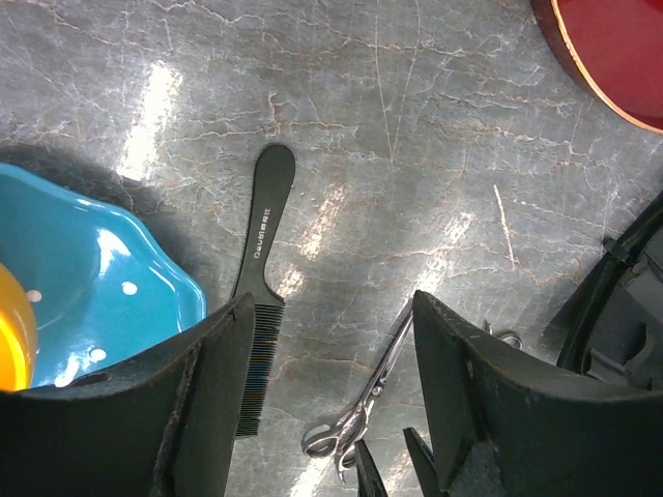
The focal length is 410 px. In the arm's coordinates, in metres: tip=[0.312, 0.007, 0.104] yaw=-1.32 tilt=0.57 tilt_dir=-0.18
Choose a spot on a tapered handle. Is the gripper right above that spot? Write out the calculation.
Tapered handle: pixel (261, 260)
Spot straight below the gripper: (292, 225)
Offset right in the picture ≈ -0.019 m
Offset up in the picture ≈ -0.019 m
Picture right, in the arm's axes = (cos(yaw), sin(yaw)) = (cos(-1.32), sin(-1.32)) = (0.248, -0.969)
Picture up, in the arm's axes = (-sin(yaw), cos(yaw)) = (0.969, 0.248)
Move = offset right × picture right + offset up × picture up = -0.019 × (0.248, -0.969) + (-0.019) × (0.969, 0.248) = (-0.023, 0.014) m
Goal = tip + move = (0.312, 0.007) + (-0.023, 0.014) = (0.289, 0.021) m
Length of the move = √((-0.023)² + 0.014²) = 0.027 m
Lined up (within 0.02 m)? 0.027 ≥ 0.02, so no
